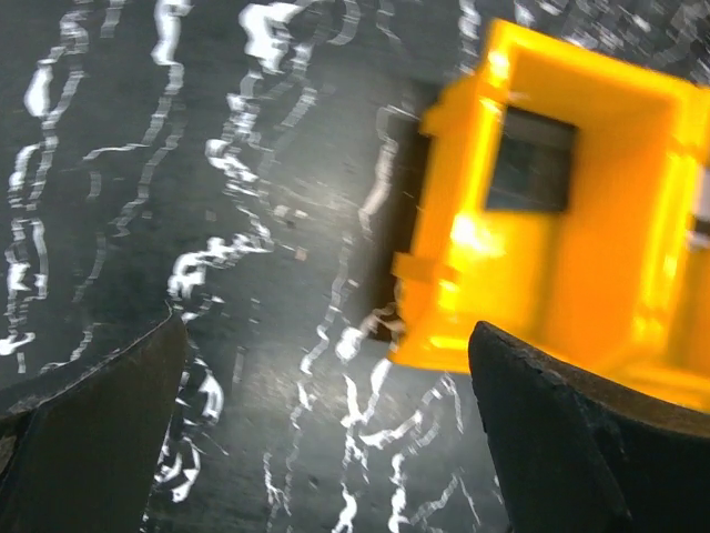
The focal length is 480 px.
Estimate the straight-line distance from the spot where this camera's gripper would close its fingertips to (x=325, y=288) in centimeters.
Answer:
14.7

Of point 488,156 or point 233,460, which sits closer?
point 488,156

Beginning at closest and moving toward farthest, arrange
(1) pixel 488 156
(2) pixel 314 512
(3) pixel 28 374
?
(1) pixel 488 156
(3) pixel 28 374
(2) pixel 314 512

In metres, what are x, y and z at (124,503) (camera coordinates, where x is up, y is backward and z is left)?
(-0.054, -0.105, 0.052)

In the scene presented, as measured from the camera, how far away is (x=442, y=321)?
0.244 metres

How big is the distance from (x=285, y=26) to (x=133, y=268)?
16.7 centimetres

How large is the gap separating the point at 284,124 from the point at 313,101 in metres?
0.023

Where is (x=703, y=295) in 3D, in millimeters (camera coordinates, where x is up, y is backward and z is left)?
(-21, -356, -252)

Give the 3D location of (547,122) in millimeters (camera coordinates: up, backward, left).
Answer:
(93, -316, -124)

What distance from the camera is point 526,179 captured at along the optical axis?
317 mm

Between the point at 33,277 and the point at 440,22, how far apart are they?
0.940 ft

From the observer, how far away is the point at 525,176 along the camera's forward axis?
31.7cm

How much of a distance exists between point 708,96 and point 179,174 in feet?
0.948

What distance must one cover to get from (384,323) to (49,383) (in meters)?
0.230

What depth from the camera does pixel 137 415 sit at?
11.1cm

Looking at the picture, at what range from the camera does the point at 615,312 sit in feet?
0.903

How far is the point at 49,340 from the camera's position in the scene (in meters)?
0.259

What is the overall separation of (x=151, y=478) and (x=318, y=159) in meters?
0.210

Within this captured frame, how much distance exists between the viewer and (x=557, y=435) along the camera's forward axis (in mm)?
94

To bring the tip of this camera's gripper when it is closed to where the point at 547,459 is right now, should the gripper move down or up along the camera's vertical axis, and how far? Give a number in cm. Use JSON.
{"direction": "down", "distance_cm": 2.0}

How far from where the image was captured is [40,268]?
0.256m

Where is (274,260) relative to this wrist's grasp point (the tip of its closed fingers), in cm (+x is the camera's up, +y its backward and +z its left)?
(2.3, -13.8, 3.9)

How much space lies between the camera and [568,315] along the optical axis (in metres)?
0.311

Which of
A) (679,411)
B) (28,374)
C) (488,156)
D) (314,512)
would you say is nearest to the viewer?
(679,411)

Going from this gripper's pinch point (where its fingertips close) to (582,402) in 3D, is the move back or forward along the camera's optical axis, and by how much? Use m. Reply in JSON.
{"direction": "back", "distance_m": 0.063}

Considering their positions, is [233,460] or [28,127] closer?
[28,127]

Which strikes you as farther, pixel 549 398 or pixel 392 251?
pixel 392 251
